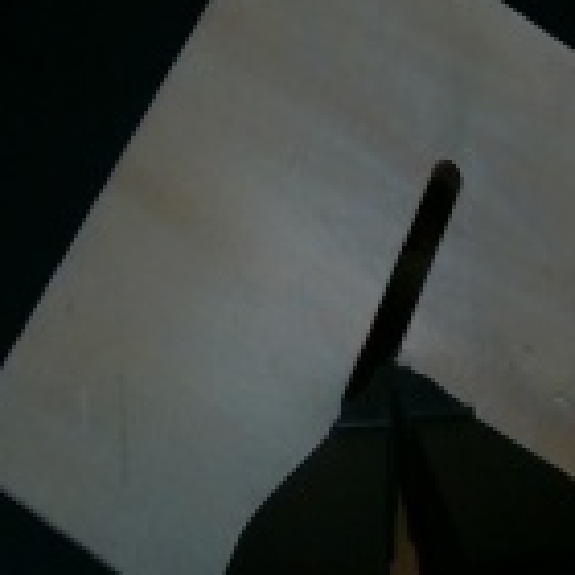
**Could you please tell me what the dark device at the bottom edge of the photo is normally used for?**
Gripping and holding objects

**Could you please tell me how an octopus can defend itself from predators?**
An octopus can squirt a cloud of ink to confuse predators while it escapes.

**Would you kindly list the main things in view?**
Pale flat panel, long dark strip, dark gripper

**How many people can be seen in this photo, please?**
None

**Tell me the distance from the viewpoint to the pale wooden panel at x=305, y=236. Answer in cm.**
15.9 cm.

